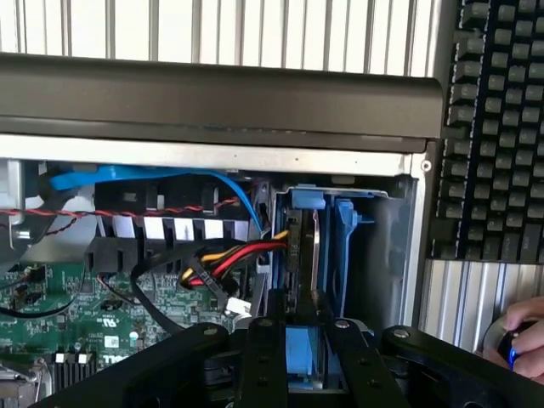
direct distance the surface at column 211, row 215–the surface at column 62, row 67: 0.12 metres
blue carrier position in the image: column 305, row 201
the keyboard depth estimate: 0.30 metres
